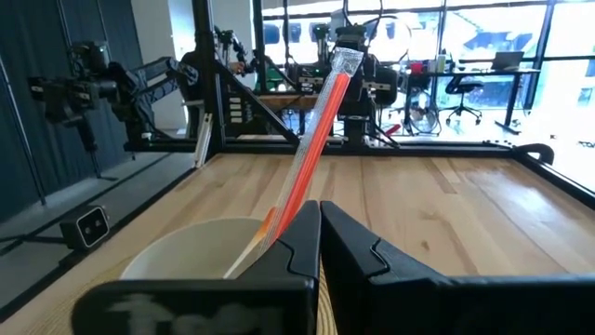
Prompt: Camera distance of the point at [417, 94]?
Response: 413.5 cm

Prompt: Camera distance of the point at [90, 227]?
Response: 40.3 cm

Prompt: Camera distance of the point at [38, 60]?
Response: 250.0 cm

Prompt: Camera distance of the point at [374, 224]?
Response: 45.4 cm

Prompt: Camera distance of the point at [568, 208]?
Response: 47.5 cm

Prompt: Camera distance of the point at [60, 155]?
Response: 271.7 cm

